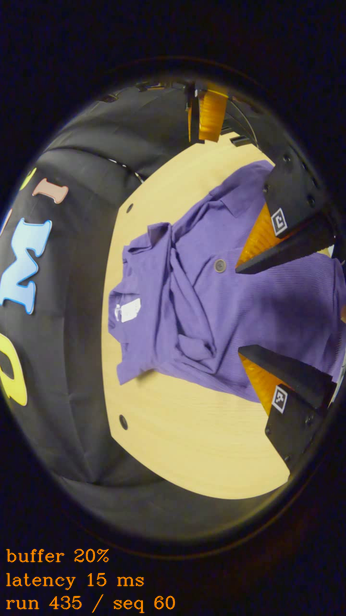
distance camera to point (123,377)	12 inches
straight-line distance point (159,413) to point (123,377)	5 inches
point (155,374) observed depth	13 inches
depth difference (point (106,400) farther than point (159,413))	9 inches
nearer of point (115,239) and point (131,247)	point (131,247)
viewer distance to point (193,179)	13 inches
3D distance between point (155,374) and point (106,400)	17 inches
